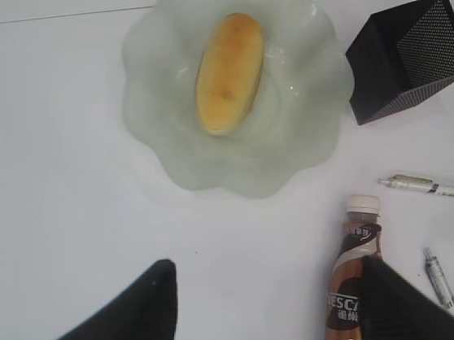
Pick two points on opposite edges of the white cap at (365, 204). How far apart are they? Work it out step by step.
Physical size ≈ 3.0 cm
Edge pixels: (347, 203), (379, 205)
Size in the image = √((379 - 347)² + (205 - 203)²) = 32 px
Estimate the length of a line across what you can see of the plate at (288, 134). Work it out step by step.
Physical size ≈ 20.6 cm
Edge pixels: (124, 98), (347, 98)
Size in the image = 347 - 124 = 223 px
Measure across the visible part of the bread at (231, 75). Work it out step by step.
Physical size ≈ 5.6 cm
Edge pixels: (200, 67), (259, 82)
Size in the image = √((259 - 200)² + (82 - 67)²) = 61 px
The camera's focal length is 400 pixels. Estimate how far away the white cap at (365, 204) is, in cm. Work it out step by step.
Distance from the camera = focal length × physical size / size in the image = 400 × 3.0 / 32 = 37.5 cm
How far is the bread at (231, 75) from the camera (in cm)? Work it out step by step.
Distance from the camera = focal length × physical size / size in the image = 400 × 5.6 / 61 = 36.7 cm
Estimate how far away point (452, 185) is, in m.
0.44
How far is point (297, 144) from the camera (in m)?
0.41
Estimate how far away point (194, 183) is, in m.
0.36
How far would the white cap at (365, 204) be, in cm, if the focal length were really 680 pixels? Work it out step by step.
Distance from the camera = focal length × physical size / size in the image = 680 × 3.0 / 32 = 63.8 cm
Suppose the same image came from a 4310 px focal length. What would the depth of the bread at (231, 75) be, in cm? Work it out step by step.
Distance from the camera = focal length × physical size / size in the image = 4310 × 5.6 / 61 = 395.7 cm
